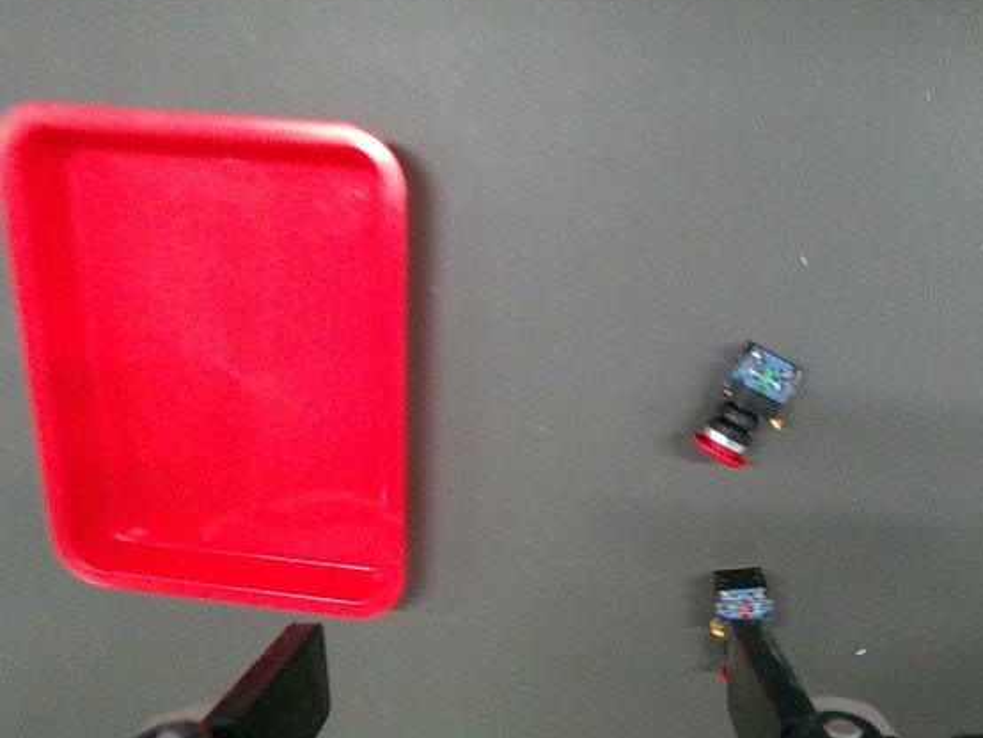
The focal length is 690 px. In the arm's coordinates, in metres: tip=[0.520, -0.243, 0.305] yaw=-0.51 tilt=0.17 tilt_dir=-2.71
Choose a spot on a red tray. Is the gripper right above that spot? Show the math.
Red tray: at (210, 261)
Going straight down, the gripper lands at: (603, 396)
Error right in the image ≈ -0.265 m
Error up in the image ≈ 0.095 m
Image right, in the arm's axes = (cos(yaw), sin(yaw)) = (cos(-0.51), sin(-0.51)) = (0.873, -0.488)
Image up, in the arm's axes = (-sin(yaw), cos(yaw)) = (0.488, 0.873)
Move = error right × image right + error up × image up = -0.265 × (0.873, -0.488) + 0.095 × (0.488, 0.873) = (-0.185, 0.212) m
Goal = tip + move = (0.520, -0.243) + (-0.185, 0.212) = (0.335, -0.031) m
Distance to move = √((-0.185)² + 0.212²) = 0.281 m
Lined up (within 0.02 m)? 0.281 ≥ 0.02, so no
